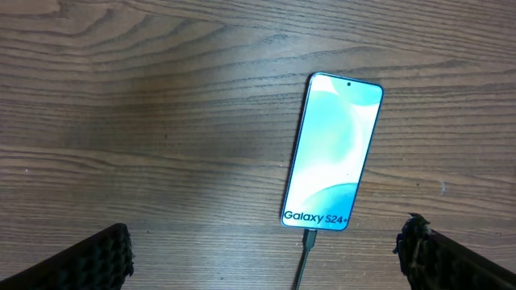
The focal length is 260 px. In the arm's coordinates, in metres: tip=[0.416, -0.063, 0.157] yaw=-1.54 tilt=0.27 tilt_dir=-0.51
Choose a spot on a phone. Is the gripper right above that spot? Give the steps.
Phone: at (343, 99)
Where the gripper would land: (233, 143)
Gap right in the picture ≈ 0.102 m
Gap up in the picture ≈ 0.044 m
Picture right, in the arm's axes = (cos(yaw), sin(yaw)) = (cos(-1.54), sin(-1.54)) = (0.031, -1.000)
Picture up, in the arm's axes = (-sin(yaw), cos(yaw)) = (1.000, 0.031)
Move = gap right * picture right + gap up * picture up = 0.102 * (0.031, -1.000) + 0.044 * (1.000, 0.031) = (0.047, -0.101) m
Target = tip + move = (0.416, -0.063) + (0.047, -0.101) = (0.463, -0.164) m
Distance to move = sqrt(0.047^2 + (-0.101)^2) = 0.111 m
Lined up (within 0.02 m)? 0.111 >= 0.02, so no
